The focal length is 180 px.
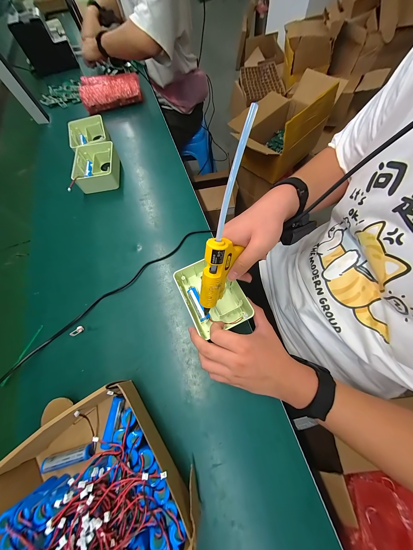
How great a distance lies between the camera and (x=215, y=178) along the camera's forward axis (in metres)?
1.092

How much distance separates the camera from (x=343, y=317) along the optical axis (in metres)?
0.292

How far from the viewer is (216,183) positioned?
3.517 ft

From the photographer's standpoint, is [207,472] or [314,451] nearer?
[207,472]

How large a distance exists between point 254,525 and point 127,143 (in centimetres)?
92.5

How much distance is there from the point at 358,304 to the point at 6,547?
1.741 feet

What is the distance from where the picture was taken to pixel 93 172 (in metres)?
0.493

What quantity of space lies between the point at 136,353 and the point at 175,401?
10.8 centimetres

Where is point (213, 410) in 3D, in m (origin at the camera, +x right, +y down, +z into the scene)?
(0.012, 0.224, 0.301)

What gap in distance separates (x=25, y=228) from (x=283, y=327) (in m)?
1.192

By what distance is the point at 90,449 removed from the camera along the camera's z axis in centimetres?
27.8

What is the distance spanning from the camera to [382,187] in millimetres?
228

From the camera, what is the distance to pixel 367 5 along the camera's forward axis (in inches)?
40.44

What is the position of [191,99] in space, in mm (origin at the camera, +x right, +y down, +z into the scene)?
(-69, -835, 864)

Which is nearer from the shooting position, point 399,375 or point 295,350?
point 399,375

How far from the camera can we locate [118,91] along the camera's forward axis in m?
0.643

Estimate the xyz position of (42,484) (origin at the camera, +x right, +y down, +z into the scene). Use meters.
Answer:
(-0.234, 0.298, 0.259)

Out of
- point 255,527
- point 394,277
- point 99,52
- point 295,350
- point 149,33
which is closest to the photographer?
point 394,277

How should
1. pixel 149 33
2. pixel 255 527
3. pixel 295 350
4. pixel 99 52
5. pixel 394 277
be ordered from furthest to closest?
pixel 99 52, pixel 149 33, pixel 295 350, pixel 255 527, pixel 394 277

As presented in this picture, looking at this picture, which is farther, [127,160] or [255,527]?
[127,160]

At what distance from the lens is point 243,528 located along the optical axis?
0.249 metres

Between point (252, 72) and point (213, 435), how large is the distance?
2.247 meters

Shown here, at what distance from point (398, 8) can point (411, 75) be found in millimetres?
1581
